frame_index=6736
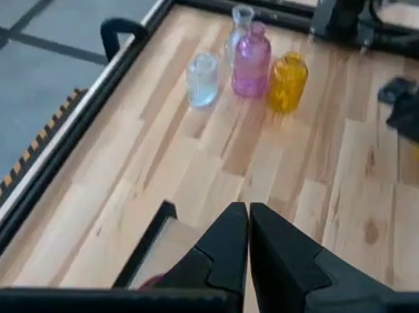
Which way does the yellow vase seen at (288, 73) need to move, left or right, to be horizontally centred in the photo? left
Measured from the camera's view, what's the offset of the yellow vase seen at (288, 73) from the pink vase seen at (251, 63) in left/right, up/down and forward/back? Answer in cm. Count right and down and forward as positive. [+5.7, +2.1, -1.8]
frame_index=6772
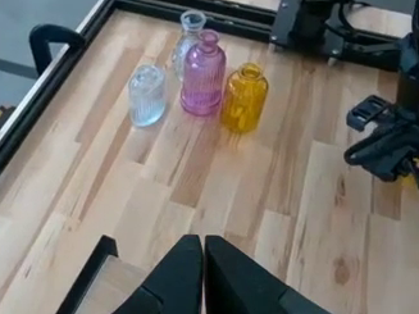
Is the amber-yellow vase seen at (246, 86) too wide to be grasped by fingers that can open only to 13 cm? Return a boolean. False
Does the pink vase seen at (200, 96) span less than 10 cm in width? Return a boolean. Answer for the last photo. True
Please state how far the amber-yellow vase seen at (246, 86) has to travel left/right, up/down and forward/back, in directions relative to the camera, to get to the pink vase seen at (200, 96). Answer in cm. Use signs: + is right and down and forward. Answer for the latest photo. [-6.1, +0.5, +4.7]
